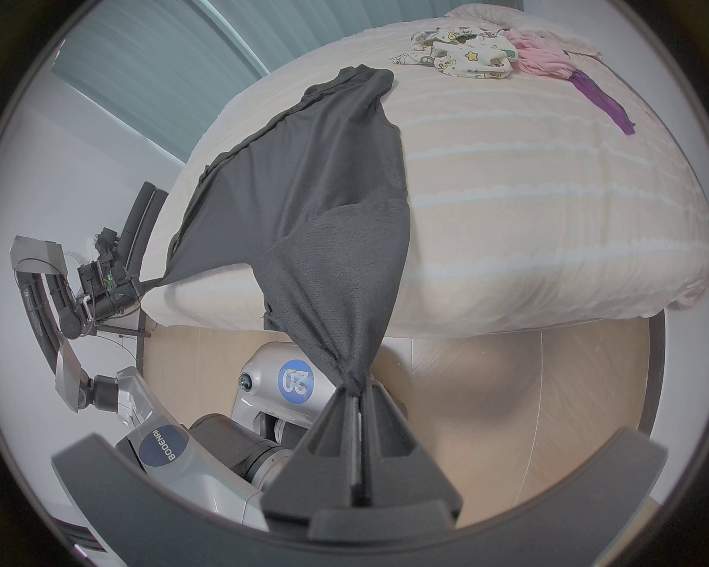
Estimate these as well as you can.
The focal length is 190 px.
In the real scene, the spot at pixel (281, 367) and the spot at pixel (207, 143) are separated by 104.1 cm, point to point.
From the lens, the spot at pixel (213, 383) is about 80.7 cm away.
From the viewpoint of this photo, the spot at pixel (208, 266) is 29.6 cm away.
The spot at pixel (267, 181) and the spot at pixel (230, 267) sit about 15.5 cm from each other.
